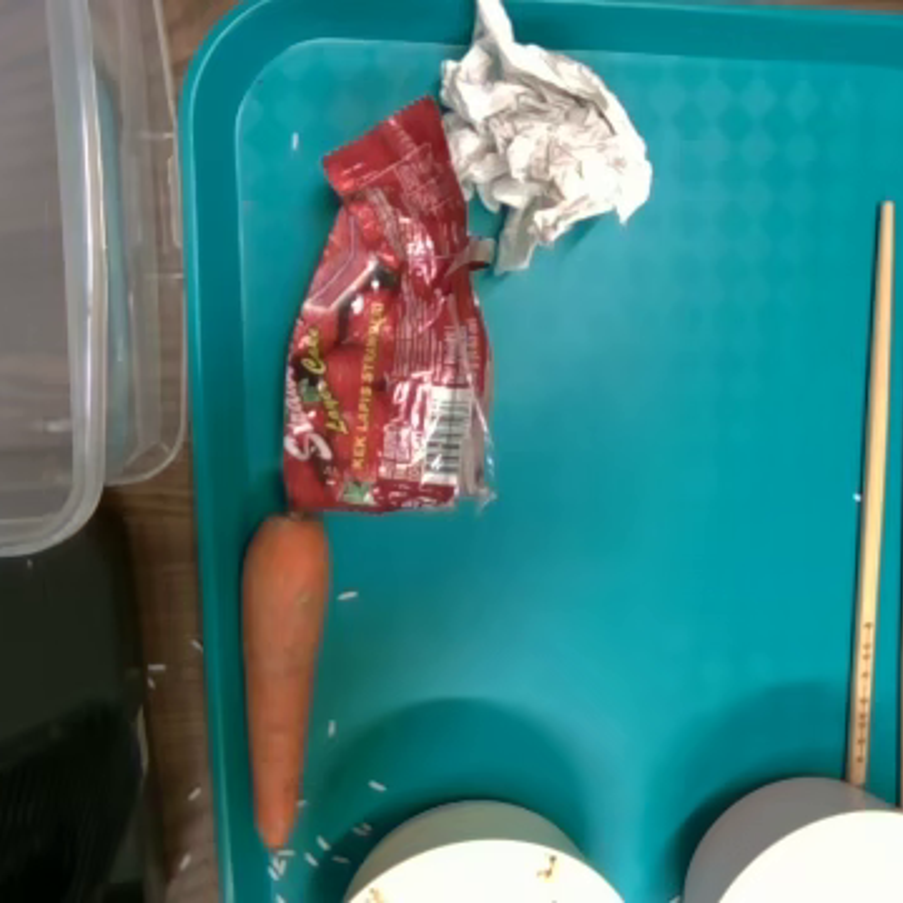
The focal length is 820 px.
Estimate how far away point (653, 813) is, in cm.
34.0
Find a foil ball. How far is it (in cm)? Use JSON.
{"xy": [545, 131], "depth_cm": 24.8}
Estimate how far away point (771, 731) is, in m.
0.343
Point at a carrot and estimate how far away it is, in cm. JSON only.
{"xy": [287, 665], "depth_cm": 28.8}
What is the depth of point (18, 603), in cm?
28.0
